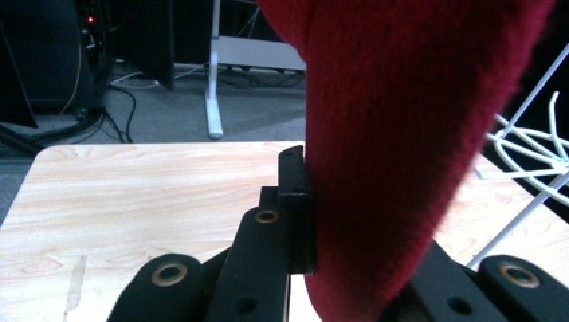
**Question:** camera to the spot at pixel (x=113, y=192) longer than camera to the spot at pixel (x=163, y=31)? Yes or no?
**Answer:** no

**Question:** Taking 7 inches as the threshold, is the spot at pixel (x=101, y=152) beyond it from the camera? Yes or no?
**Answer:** yes

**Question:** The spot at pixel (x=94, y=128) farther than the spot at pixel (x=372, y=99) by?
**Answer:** 50.0 inches

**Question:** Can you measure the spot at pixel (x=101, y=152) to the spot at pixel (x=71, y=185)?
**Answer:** 2.7 inches

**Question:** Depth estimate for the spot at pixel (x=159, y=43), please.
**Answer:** 55.4 inches

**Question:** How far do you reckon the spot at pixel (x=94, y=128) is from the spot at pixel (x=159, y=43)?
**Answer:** 19.7 inches

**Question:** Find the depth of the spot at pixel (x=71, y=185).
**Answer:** 13.9 inches

